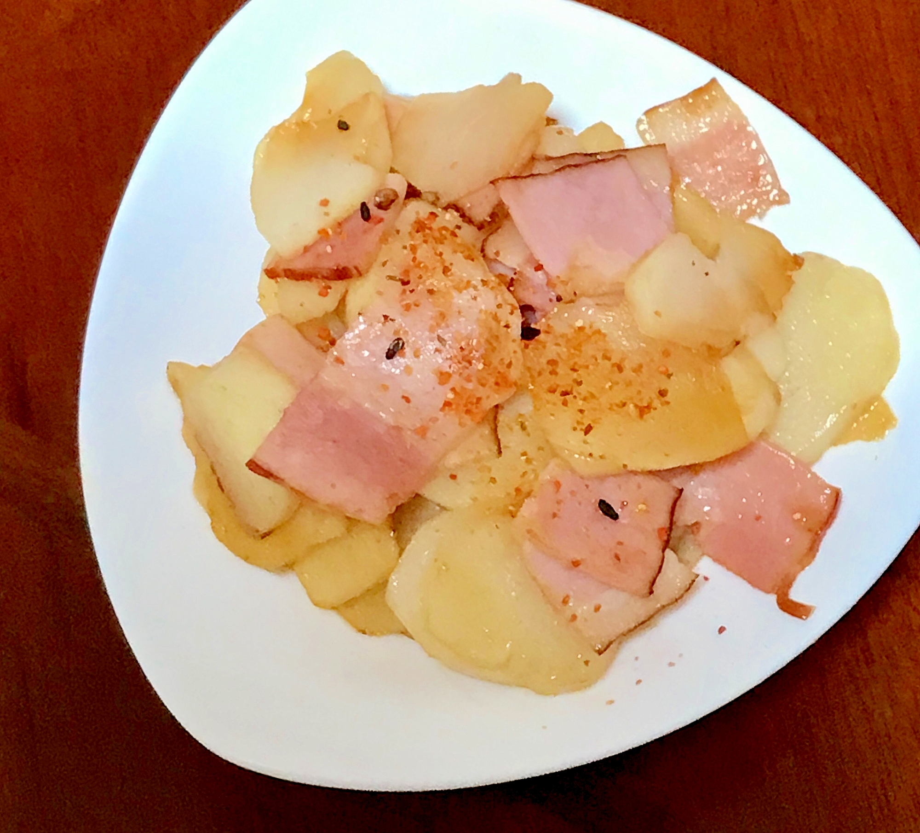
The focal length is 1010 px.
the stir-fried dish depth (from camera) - 8.7 in
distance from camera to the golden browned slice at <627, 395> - 8.6 in
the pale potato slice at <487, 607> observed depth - 8.8 in
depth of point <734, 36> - 9.6 in
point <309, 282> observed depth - 9.0 in
